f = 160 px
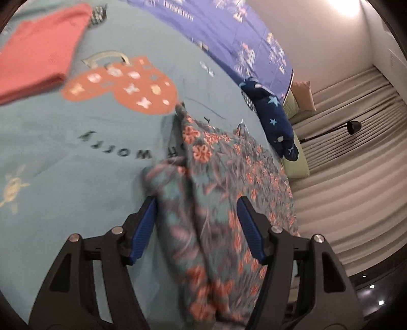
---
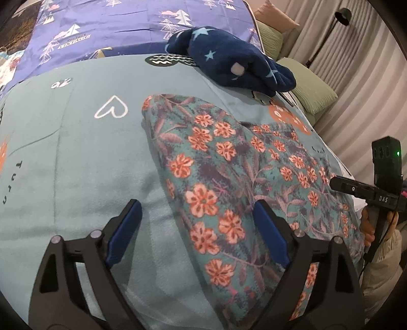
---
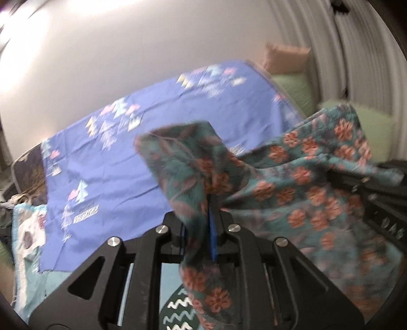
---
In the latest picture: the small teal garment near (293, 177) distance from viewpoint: 13.9cm
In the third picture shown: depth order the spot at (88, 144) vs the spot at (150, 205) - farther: the spot at (88, 144)
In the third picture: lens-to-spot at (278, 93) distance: 74.2cm
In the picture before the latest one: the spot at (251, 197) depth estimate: 11.1cm
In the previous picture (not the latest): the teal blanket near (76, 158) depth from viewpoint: 11.4cm
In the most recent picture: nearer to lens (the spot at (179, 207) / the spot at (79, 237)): the spot at (179, 207)
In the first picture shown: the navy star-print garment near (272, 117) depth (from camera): 47.4cm
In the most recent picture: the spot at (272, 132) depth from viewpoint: 63.0cm
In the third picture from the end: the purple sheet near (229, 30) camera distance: 65.5cm
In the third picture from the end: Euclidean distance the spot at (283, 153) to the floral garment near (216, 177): 50.4cm
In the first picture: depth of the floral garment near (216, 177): 14.4cm
